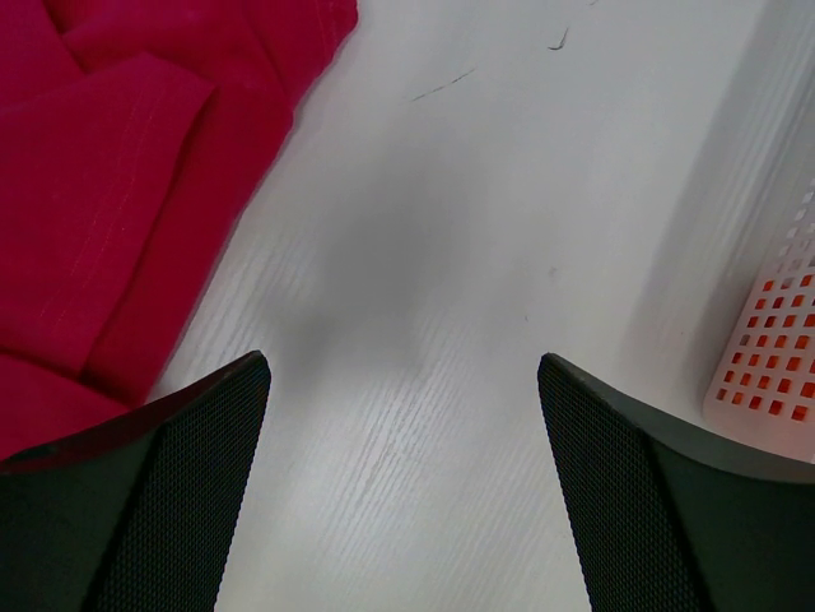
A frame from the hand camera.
Along the approach axis only, how far from the fingertips to the red cloth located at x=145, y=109?
[1] 207 millimeters
[2] 126 millimeters
[3] 46 millimeters
[4] 76 millimeters
Answer: 2
how much do we shift the wrist sideways to center the fingers on the red cloth
[1] 115 millimeters right
[2] 115 millimeters left
Answer: 2
